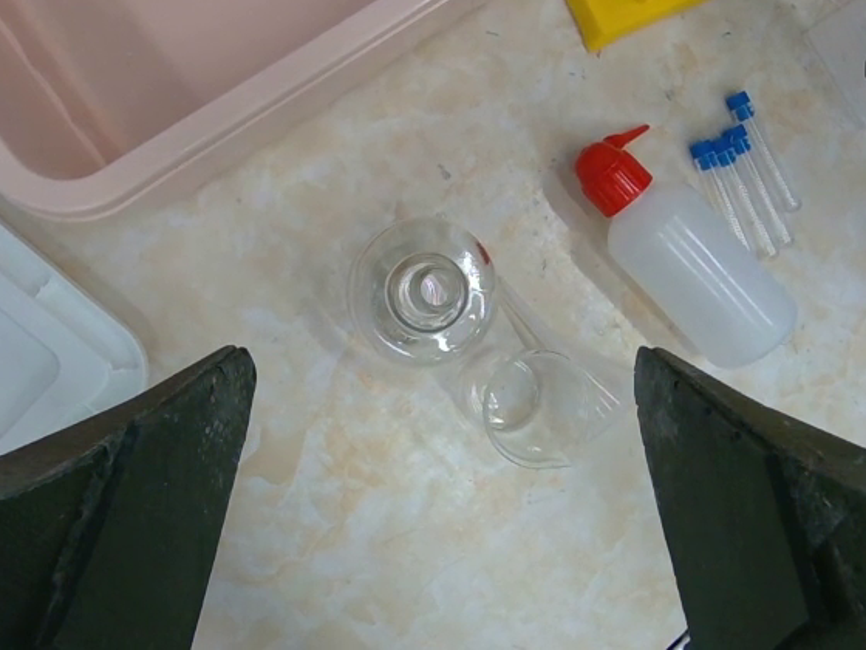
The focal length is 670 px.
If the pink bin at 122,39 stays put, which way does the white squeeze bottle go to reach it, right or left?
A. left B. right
A
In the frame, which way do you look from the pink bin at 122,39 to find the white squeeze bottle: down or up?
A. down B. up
A
